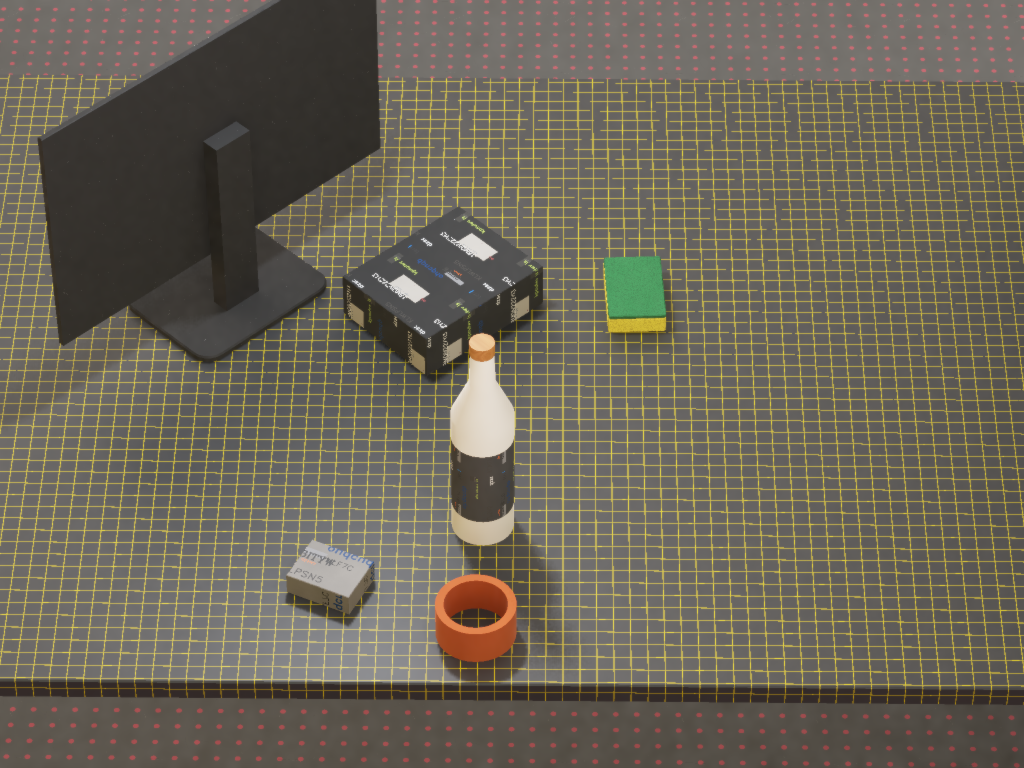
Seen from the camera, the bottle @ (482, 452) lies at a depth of 4.7m.
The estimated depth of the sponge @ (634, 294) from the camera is 5.1m.
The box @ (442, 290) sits 5.0m from the camera.
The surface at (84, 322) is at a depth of 4.9m.
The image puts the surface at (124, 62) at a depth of 6.8m.
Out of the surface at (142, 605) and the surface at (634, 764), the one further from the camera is the surface at (634, 764).
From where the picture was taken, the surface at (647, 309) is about 5.0m away.
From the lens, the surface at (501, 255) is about 5.1m away.
